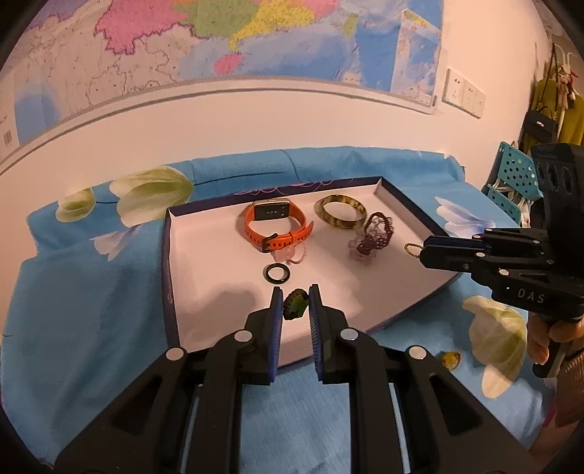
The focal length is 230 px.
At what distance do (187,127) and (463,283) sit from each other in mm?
401

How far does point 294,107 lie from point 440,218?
28.3 centimetres

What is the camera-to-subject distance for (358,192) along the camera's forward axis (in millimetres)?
314

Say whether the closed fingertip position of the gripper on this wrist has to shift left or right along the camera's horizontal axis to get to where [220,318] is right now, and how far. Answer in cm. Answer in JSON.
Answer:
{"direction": "left", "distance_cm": 5.8}

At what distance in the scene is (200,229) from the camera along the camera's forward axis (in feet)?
0.766

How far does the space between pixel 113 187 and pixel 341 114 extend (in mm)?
361

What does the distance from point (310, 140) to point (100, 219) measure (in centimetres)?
34.2

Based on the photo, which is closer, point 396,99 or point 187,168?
point 187,168

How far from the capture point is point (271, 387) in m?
0.130

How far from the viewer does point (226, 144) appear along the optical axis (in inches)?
11.24

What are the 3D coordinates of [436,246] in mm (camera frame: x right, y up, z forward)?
(107, -9, 144)

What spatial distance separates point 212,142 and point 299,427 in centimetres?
32.6

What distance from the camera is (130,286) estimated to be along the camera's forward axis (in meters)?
0.168

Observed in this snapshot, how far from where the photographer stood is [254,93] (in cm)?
25.3

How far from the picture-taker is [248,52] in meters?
0.210

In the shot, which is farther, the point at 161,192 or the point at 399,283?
the point at 161,192

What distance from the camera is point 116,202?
238 mm

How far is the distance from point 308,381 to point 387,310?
95 millimetres

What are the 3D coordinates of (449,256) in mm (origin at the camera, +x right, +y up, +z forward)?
(114, -16, 136)

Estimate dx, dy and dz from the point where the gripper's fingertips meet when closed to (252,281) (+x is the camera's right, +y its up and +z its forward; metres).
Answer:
(-0.037, -0.007, 0.064)

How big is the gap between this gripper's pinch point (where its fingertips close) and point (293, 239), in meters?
0.094

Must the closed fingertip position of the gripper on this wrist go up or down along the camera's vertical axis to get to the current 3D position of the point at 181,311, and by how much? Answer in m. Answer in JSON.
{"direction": "down", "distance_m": 0.028}

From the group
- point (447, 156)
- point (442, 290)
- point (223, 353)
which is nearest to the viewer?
point (223, 353)

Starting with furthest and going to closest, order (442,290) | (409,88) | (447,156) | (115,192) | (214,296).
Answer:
(447,156) → (409,88) → (115,192) → (442,290) → (214,296)

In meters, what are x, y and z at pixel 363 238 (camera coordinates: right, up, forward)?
(0.072, -0.004, 0.224)

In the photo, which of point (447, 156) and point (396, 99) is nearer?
point (396, 99)

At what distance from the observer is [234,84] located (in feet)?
0.771
